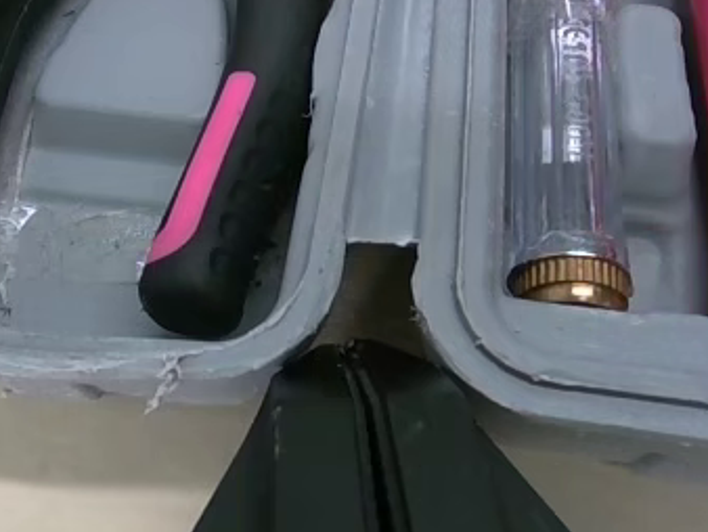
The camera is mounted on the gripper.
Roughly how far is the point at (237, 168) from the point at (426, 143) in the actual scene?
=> 0.023 m
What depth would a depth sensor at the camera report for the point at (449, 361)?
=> 0.086 m
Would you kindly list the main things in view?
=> Plastic case, two-tone handle, clear tube, gripper fingers
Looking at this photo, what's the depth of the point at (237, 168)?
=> 0.099 m
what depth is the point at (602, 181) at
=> 0.104 m
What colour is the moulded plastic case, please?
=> Grey
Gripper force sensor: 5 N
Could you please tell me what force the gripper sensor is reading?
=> The gripper force sensor reads 5 N.
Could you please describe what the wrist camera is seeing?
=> An open grey plastic case with moulded compartments lies on a pale beige surface. Its left side holds a black handle with a pink stripe, and its right side holds a clear tube with a brass-coloured ridged end. Dark gripper fingers reach in from the bottom of the view, near the gap between the two halves.
